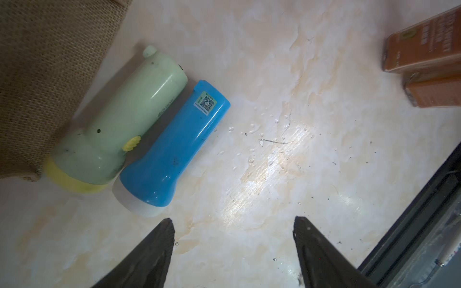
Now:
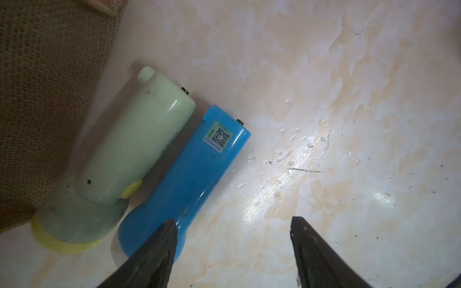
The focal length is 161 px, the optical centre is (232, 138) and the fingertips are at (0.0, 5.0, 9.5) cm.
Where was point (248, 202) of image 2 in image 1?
[227, 167]
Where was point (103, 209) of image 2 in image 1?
[108, 156]
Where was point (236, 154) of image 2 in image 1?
[219, 119]
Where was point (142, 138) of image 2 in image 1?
[145, 99]
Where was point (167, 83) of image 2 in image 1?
[167, 58]
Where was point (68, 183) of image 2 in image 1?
[79, 132]
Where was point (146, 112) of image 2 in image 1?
[150, 78]
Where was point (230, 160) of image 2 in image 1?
[214, 123]
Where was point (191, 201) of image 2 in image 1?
[183, 152]
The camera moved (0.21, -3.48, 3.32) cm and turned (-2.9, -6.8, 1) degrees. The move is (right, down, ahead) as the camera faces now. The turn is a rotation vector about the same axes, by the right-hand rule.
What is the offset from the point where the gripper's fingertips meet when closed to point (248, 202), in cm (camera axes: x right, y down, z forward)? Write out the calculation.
In image 1: (227, 167)
Lens distortion: small
Corrected for the turn = (227, 167) rotated by (2.9, 6.8, -1) degrees = (247, 159)
Disparity in y = 159 - 202 = -43 px
Pixels from centre = 159 - 138 = 21 px
Depth = (focal length × move down - pixels from centre × move ahead) / disparity = (161 × (-3.48) - 21 × 3.32) / (-43) = (-560.28 - 69.72) / (-43) = -630 / (-43) = 14.7 cm
Right of the camera ≈ 1.5 cm
Down from the camera ≈ 5.5 cm
Offset = (right, down, depth) - fingertips = (1.5, 5.5, 14.7) - (0.0, 5.0, 9.5) = (1.5, 0.5, 5.2) cm
Between the fingers? no
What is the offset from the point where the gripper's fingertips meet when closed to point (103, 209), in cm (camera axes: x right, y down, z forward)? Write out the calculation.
In image 1: (108, 156)
Lens distortion: small
Corrected for the turn = (108, 156) rotated by (2.9, 6.8, -1) degrees = (137, 149)
Disparity in y = 149 - 209 = -60 px
Pixels from centre = 149 - 138 = 11 px
Depth = (focal length × move down - pixels from centre × move ahead) / disparity = (161 × (-3.48) - 11 × 3.32) / (-60) = (-560.28 - 36.52) / (-60) = -596.8 / (-60) = 9.9 cm
Right of the camera ≈ -7.9 cm
Down from the camera ≈ 4.1 cm
Offset = (right, down, depth) - fingertips = (-7.9, 4.1, 9.9) - (0.0, 5.0, 9.5) = (-7.9, -0.9, 0.4) cm
Between the fingers? no
